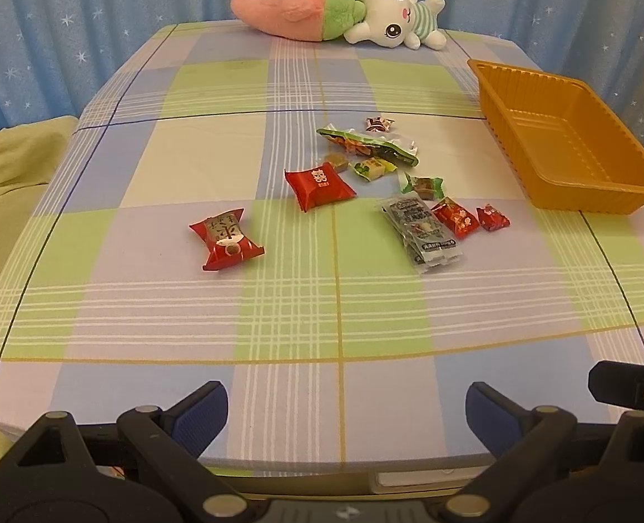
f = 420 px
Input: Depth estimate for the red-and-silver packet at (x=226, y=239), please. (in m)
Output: Roughly 0.333m from the viewpoint.
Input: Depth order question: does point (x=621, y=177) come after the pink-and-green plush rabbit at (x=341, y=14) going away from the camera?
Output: No
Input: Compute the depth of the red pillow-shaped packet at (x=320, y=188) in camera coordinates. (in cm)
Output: The depth is 38.6cm.
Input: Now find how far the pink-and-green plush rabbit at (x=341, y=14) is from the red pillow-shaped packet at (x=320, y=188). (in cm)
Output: Straight line: 42.0cm.
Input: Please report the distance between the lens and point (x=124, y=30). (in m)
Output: Point (x=124, y=30) sits about 0.820m away.
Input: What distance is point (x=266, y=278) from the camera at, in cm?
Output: Roughly 34.4cm.
